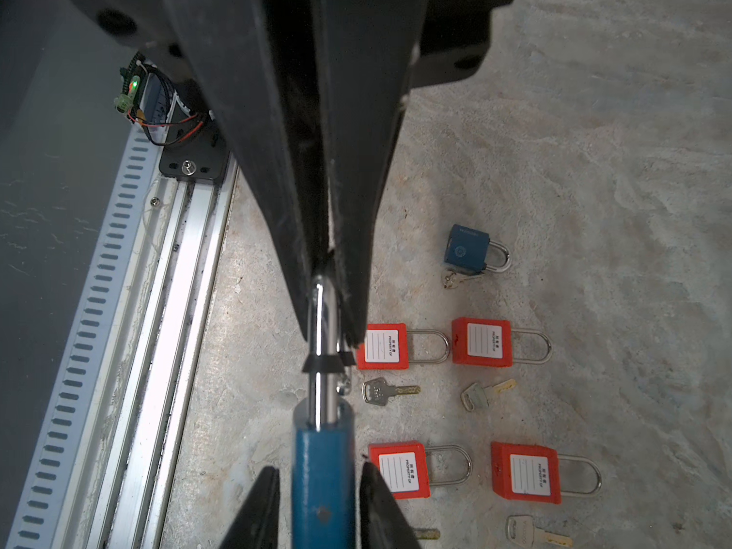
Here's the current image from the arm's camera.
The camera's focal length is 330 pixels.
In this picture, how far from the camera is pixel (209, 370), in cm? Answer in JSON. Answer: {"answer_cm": 29.0}
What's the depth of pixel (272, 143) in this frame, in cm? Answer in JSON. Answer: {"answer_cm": 6.4}
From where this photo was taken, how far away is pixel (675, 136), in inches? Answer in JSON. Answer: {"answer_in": 16.9}
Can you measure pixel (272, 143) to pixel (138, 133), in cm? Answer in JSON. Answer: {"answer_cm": 39.4}
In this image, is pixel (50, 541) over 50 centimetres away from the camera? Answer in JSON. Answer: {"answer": false}
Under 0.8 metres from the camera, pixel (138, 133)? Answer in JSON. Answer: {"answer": true}
